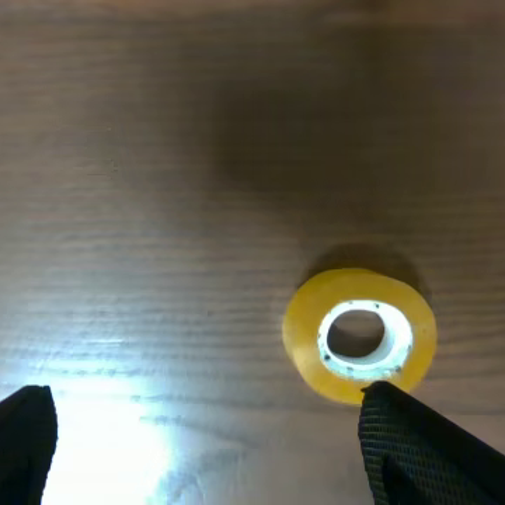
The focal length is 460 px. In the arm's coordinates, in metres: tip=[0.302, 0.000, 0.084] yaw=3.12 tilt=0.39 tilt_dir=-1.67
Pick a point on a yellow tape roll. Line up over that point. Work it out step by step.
Yellow tape roll: at (345, 289)
Going straight down, the gripper lands at: (196, 324)
Gap right in the image ≈ 0.059 m
Gap up in the image ≈ 0.016 m
Image right, in the arm's axes = (cos(yaw), sin(yaw)) = (cos(3.12), sin(3.12)) = (-1.000, 0.022)
Image up, in the arm's axes = (-sin(yaw), cos(yaw)) = (-0.022, -1.000)
Move = gap right * image right + gap up * image up = 0.059 * (-1.000, 0.022) + 0.016 * (-0.022, -1.000) = (-0.059, -0.015) m
Goal = tip + move = (0.302, 0.000) + (-0.059, -0.015) = (0.243, -0.015) m
Length of the move = sqrt((-0.059)^2 + (-0.015)^2) = 0.061 m
Lined up already (within 0.02 m)? 0.061 >= 0.02, so no
